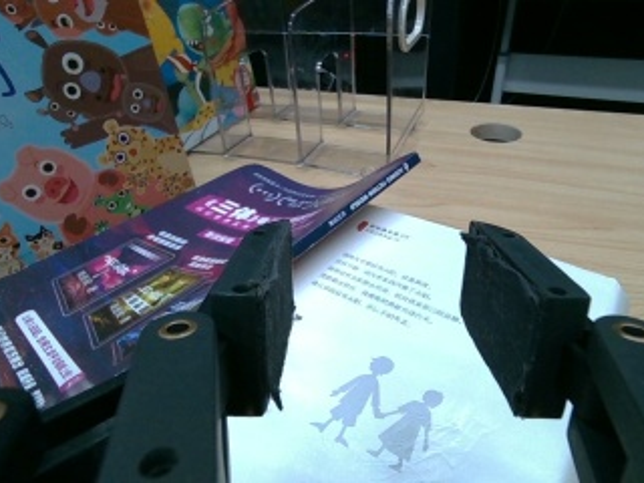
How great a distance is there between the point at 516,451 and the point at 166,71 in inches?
15.90

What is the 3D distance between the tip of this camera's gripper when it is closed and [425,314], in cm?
8.7

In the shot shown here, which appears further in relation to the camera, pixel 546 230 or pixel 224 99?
pixel 224 99

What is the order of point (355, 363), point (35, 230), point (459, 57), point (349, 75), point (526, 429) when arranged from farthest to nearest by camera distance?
1. point (459, 57)
2. point (349, 75)
3. point (35, 230)
4. point (355, 363)
5. point (526, 429)

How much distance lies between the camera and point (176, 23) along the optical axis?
41.1 centimetres

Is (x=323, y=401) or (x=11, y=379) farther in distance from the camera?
(x=11, y=379)

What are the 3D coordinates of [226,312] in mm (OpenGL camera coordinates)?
(-16, -12, -73)

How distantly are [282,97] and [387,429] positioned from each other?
417 millimetres

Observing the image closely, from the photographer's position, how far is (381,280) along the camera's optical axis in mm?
210

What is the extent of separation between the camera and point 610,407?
0.059 metres

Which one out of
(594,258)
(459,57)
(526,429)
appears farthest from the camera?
(459,57)

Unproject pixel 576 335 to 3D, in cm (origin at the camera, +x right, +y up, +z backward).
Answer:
(4.3, -1.6, -7.1)

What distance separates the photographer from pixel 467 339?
177mm

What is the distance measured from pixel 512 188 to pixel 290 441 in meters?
0.277

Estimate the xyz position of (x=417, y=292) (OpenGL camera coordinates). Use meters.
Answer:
(0.045, -0.024, -0.201)

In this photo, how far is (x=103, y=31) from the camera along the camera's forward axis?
0.292m

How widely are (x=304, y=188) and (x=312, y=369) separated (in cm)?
18.9

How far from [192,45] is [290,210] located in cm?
23.1

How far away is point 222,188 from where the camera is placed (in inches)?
13.54

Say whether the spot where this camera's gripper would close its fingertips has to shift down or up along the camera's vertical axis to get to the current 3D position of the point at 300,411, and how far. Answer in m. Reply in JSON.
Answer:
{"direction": "down", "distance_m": 0.055}

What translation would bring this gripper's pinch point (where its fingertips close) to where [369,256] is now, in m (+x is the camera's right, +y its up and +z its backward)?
(0.010, -0.001, -0.115)

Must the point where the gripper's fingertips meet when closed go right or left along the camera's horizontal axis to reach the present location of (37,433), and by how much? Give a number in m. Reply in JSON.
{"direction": "left", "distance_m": 0.052}

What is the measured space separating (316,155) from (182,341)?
35.8 centimetres

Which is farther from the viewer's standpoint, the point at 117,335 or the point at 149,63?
the point at 149,63

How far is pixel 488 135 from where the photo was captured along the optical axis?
43.0cm

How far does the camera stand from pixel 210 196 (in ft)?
1.100

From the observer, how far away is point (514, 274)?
0.079 meters
